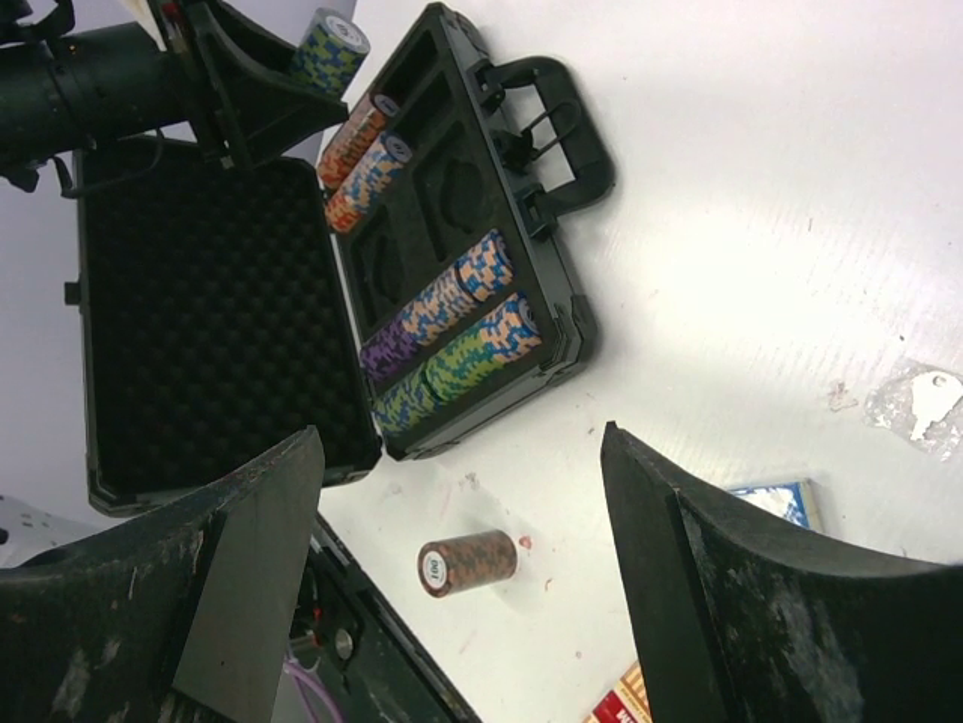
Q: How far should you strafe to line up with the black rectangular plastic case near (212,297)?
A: Left 22.6 cm.
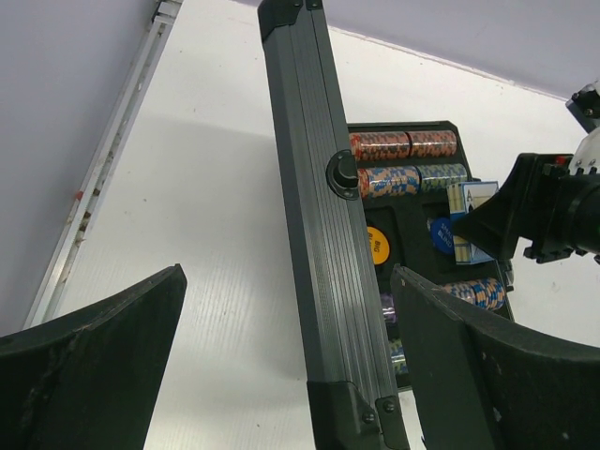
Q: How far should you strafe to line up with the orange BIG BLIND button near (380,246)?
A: Right 10.3 cm.
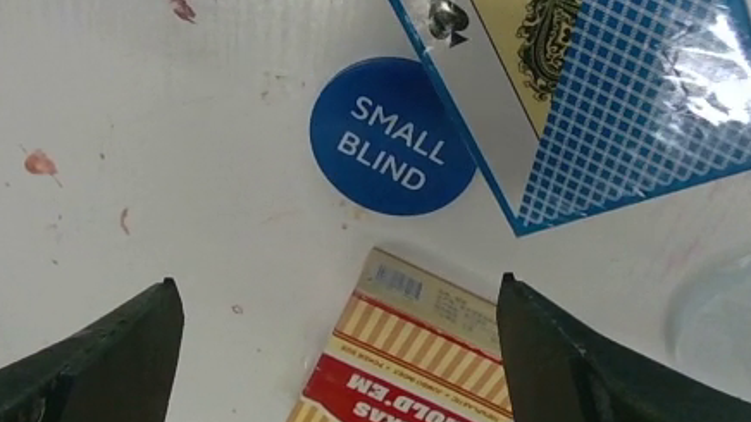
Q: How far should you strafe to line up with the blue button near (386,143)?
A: Right 1.2 cm.
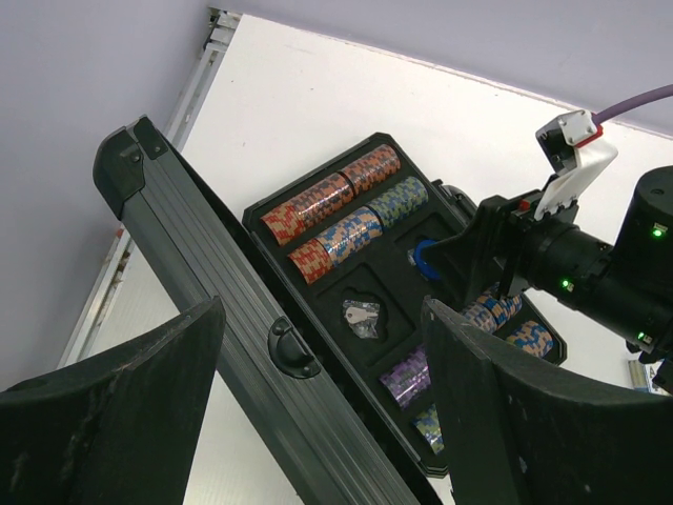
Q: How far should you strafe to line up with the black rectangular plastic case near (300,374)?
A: Left 1.3 cm.
